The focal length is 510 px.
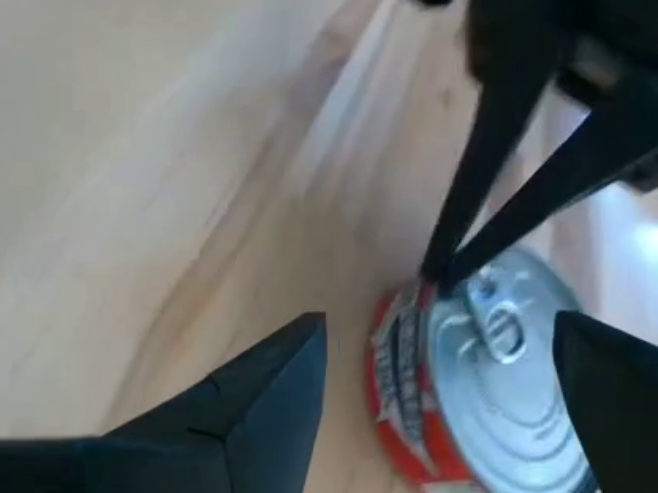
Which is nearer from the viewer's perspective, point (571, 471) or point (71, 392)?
point (71, 392)

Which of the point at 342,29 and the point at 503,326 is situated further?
the point at 342,29

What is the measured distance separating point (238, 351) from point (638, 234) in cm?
28.0

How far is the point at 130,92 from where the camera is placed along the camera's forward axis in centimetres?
15.7

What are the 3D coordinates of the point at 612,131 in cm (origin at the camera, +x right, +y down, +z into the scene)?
(7.1, -2.9, 12.1)

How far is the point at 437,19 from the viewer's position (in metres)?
0.272

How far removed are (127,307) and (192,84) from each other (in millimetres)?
76

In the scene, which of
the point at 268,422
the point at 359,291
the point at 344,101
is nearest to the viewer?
the point at 268,422

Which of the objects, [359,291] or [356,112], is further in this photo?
[356,112]

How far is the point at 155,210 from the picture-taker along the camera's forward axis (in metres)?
0.147

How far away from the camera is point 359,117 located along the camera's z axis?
20.6cm

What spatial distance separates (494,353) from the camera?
0.148m

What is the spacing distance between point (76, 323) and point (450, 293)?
95 mm

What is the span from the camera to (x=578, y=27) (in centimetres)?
12.4

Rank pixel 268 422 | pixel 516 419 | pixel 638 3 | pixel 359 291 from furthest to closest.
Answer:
pixel 359 291, pixel 516 419, pixel 638 3, pixel 268 422

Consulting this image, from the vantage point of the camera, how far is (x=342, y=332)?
0.162 m

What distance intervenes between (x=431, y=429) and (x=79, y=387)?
0.278ft

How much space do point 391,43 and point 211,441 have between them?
218 mm

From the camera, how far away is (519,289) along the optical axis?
0.541 ft

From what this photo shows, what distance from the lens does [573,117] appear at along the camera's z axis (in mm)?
317

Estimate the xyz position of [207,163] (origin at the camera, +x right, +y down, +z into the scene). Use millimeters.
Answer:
(-36, -25, 161)

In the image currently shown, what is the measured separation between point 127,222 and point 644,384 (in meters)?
0.124

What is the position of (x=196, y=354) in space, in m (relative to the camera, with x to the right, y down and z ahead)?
(-0.033, 0.028, 0.137)
